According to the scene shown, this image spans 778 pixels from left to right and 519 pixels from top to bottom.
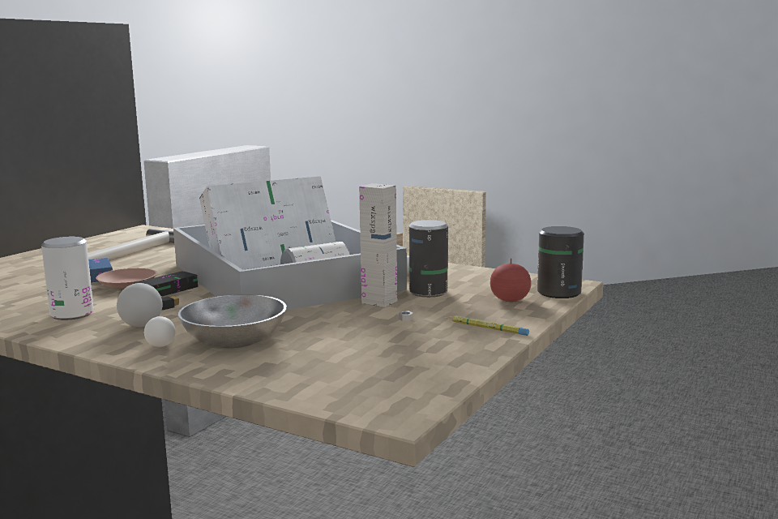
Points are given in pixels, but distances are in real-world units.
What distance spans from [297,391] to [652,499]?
171.8cm

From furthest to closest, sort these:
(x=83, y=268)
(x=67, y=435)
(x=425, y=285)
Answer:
(x=67, y=435)
(x=425, y=285)
(x=83, y=268)

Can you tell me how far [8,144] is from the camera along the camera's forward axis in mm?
1655

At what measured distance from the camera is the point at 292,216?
1487 millimetres

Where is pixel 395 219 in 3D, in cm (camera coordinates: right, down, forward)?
(1.0, -6.5, 128.5)

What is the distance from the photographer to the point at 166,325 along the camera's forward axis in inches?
43.66

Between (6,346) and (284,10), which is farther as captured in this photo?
(284,10)

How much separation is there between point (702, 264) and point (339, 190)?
2.278 meters

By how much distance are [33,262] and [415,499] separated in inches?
50.85

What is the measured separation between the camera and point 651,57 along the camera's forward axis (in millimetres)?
4334

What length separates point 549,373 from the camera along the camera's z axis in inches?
129.30

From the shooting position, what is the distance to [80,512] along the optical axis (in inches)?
75.77

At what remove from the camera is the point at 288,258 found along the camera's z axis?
136.2cm

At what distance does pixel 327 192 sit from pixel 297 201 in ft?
8.162

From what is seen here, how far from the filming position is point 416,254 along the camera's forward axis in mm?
1330

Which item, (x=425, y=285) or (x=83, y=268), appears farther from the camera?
(x=425, y=285)

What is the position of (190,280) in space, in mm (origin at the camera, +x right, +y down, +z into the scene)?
(-352, 37, 1411)
